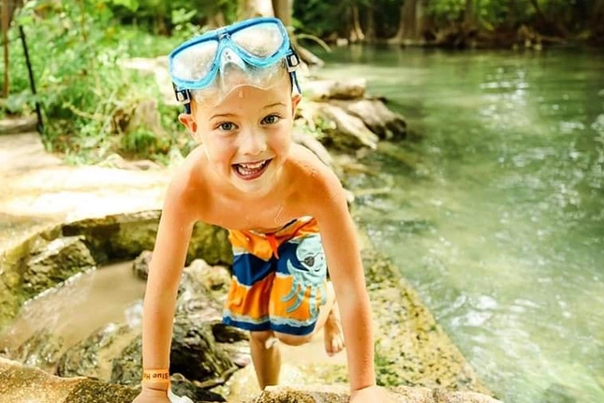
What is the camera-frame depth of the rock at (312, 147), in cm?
460.5
